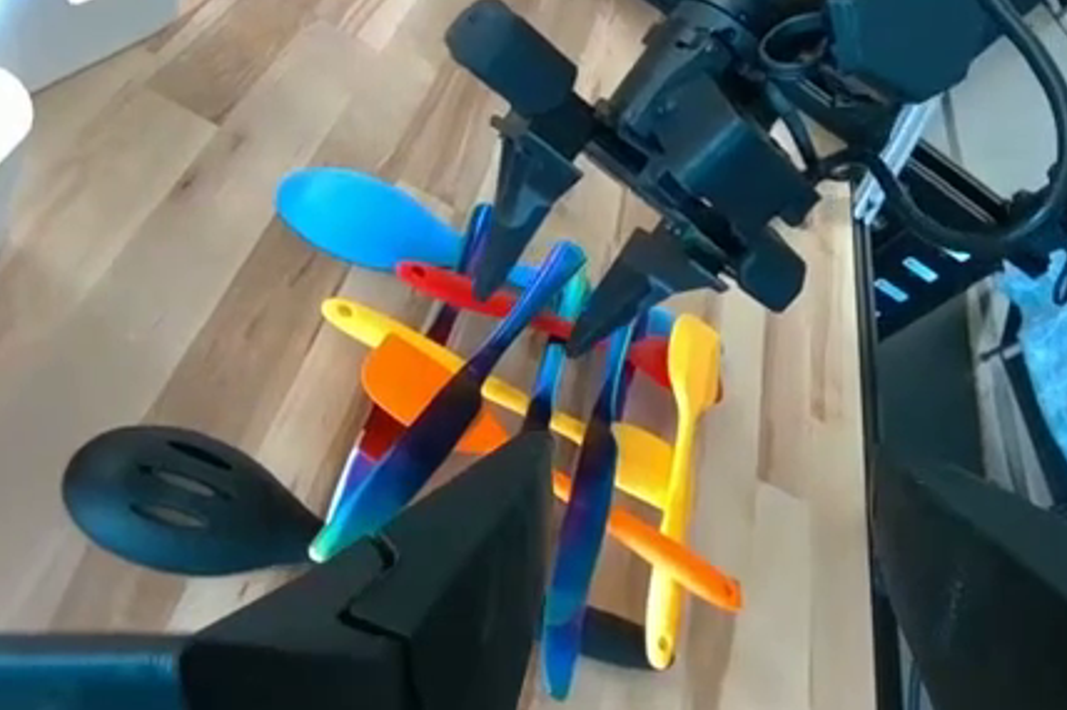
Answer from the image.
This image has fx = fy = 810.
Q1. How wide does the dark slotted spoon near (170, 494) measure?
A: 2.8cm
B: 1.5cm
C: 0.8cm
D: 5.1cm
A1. D

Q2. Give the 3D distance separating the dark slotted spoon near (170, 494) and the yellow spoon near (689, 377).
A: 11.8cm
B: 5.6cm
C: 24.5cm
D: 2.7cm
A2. C

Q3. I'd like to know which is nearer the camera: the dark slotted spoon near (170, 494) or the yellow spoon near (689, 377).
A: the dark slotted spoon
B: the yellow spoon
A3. A

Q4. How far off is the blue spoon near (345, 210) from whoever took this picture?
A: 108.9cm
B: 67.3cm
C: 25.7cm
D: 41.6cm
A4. D

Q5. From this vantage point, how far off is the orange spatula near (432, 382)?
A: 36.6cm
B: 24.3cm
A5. A

